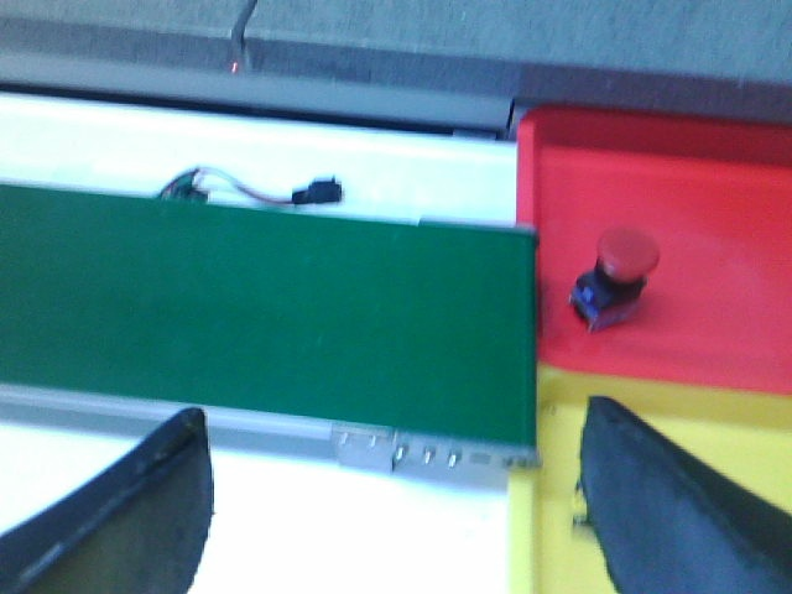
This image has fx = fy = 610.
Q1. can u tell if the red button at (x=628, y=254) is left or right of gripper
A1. right

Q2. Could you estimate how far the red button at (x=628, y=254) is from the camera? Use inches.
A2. 15.0

